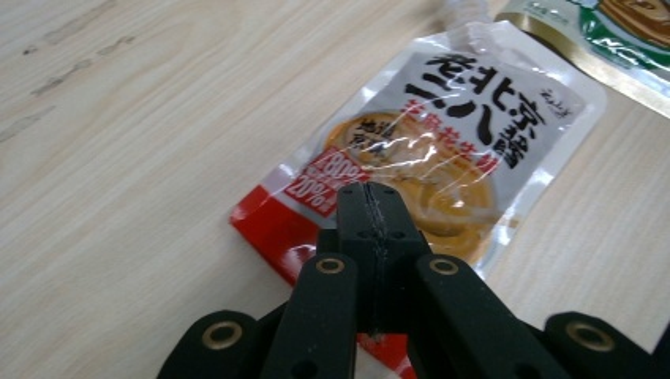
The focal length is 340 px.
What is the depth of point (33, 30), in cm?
17.1
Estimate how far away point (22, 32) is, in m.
0.170
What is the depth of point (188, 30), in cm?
17.5
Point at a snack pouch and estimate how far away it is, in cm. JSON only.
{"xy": [462, 128], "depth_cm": 14.3}
